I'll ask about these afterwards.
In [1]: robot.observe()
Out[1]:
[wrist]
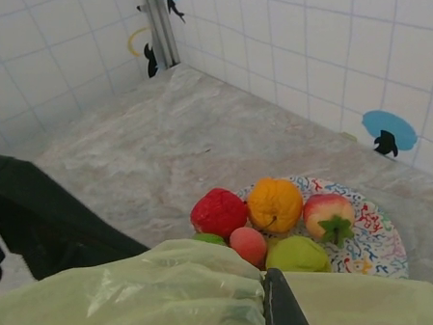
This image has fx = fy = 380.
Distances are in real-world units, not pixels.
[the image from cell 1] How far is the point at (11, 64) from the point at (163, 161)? 36.2 centimeters
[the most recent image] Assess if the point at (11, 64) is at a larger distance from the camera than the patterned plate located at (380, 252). yes
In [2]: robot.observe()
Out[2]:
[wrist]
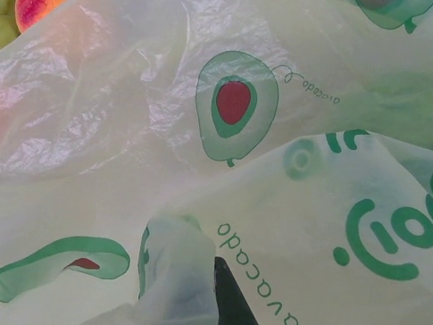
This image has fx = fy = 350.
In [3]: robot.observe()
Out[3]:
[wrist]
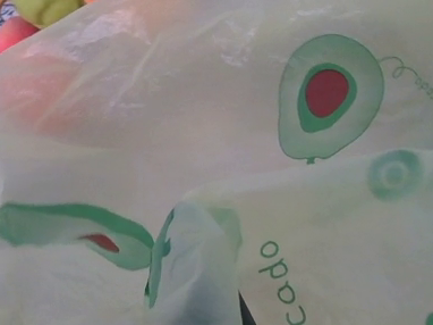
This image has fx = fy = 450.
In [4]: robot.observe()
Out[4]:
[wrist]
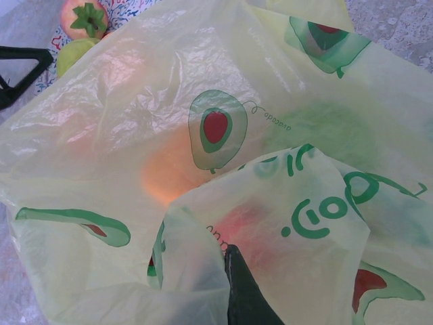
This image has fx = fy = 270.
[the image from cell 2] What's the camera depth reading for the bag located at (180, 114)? 21.3 centimeters
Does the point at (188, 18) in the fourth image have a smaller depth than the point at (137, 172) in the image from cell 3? yes
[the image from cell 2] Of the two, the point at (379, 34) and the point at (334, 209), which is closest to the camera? the point at (334, 209)
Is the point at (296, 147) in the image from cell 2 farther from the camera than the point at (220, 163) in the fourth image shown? no
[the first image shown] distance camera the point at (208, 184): 56.7 centimeters
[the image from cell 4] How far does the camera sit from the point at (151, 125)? 20.7 centimeters
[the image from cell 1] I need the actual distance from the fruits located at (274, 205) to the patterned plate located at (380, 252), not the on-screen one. 13.3 centimeters
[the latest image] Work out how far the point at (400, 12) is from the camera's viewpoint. 19.7 centimeters
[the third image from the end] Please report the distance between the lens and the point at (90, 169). 21.6 centimeters
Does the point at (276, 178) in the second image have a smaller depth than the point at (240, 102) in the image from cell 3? yes
